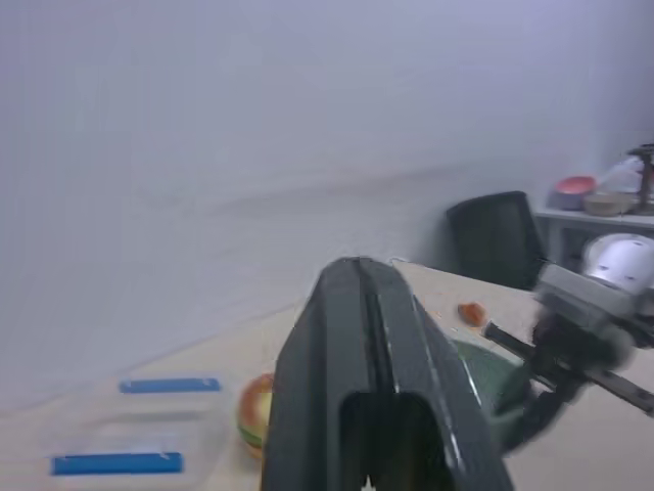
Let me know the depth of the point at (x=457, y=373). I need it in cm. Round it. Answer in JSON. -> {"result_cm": 6}
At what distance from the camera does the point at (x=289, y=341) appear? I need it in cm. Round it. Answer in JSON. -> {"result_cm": 7}
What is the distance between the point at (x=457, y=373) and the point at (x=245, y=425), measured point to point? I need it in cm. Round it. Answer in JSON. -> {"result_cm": 45}
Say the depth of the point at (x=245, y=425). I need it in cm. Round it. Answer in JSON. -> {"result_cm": 46}
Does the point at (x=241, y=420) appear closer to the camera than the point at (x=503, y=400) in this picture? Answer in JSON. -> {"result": false}
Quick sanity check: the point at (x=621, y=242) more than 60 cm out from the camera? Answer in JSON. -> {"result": false}
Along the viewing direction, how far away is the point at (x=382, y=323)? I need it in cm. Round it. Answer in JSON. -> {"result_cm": 7}
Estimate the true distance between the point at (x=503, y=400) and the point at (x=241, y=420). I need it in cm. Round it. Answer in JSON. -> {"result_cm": 29}
